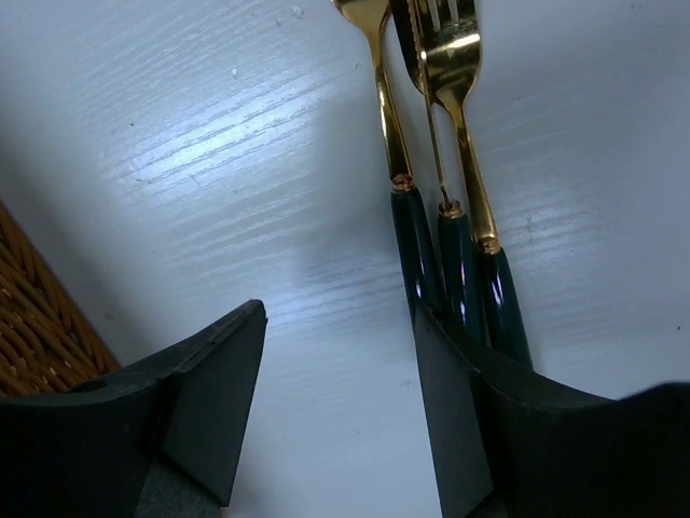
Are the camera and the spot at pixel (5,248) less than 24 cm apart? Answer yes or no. yes
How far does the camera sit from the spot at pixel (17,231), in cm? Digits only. 17.7
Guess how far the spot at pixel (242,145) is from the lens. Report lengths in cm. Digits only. 15.3
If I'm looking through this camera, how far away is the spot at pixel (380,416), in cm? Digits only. 20.1
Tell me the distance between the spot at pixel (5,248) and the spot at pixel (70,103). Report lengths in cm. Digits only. 6.8
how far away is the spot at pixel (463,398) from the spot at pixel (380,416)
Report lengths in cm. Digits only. 13.0
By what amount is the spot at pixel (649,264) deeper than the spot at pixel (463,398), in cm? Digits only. 7.4
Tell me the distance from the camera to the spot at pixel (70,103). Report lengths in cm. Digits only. 15.3
